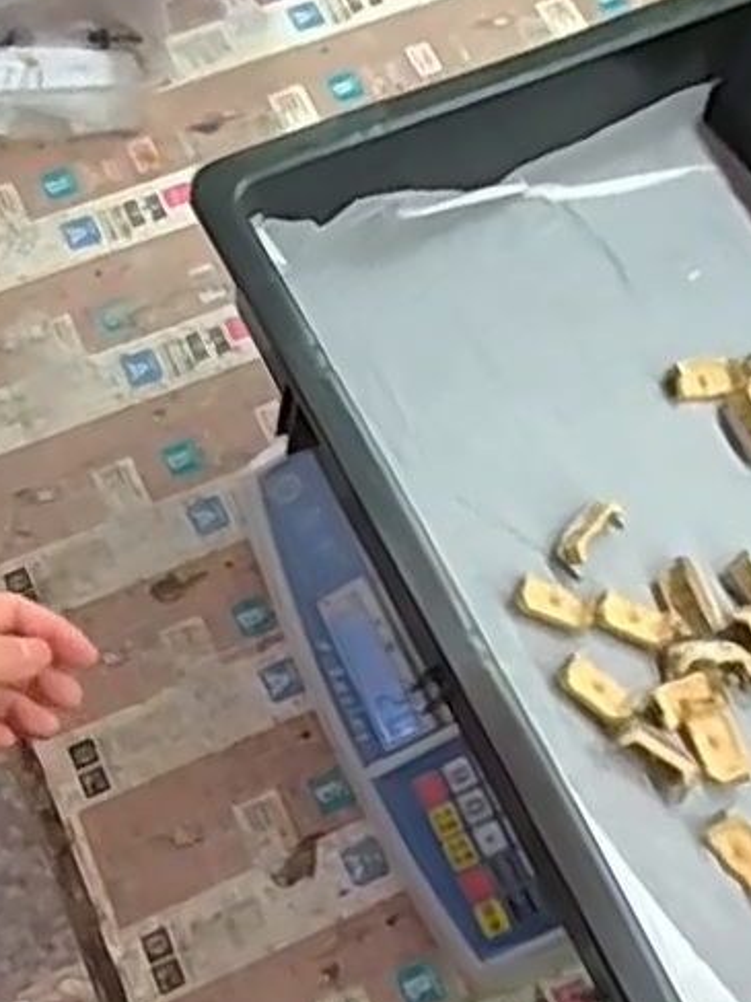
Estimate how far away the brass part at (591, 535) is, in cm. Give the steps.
Endpoints: (614, 503), (559, 569)
True size ≈ 3.7 cm
Apparent size = sqrt((614 - 559)^2 + (569 - 503)^2) = 86 px
Focal length ≈ 1270 px
Depth = focal length * true size / apparent size = 1270 * 3.7 / 86 = 54.6 cm
